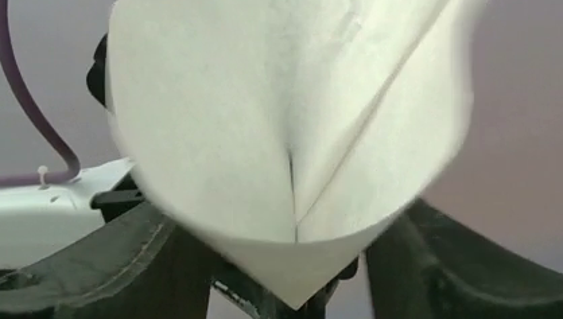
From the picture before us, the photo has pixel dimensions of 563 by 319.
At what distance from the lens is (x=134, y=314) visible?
0.259ft

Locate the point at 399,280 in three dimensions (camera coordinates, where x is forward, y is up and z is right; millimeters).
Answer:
(107, -22, 22)

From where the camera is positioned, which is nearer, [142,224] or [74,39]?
[142,224]

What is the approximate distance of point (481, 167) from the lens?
0.799 meters

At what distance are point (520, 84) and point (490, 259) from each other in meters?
0.735

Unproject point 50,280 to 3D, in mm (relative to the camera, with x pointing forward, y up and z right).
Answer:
(75, -15, -29)

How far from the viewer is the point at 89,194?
36.1cm

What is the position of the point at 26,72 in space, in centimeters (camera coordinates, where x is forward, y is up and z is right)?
(68.1, 10.4, -30.1)

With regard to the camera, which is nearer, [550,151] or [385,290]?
[385,290]

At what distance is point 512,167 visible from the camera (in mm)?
803

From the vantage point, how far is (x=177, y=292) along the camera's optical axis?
105mm

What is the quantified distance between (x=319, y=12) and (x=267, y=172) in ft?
0.104

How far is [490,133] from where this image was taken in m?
0.777

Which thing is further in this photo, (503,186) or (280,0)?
(503,186)

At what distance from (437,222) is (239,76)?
4.4 cm

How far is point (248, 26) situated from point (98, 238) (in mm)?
46

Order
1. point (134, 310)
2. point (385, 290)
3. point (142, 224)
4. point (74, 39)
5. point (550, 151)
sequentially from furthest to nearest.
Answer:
point (550, 151) > point (74, 39) > point (385, 290) > point (142, 224) > point (134, 310)

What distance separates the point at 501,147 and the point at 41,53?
0.605 m

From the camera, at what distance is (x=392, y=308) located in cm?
11.8

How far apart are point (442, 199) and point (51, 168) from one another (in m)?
0.523

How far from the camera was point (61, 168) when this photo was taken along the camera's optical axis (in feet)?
2.426

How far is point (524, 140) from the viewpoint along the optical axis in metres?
0.787

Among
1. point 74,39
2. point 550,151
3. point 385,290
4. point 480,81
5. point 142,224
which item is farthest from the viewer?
point 550,151
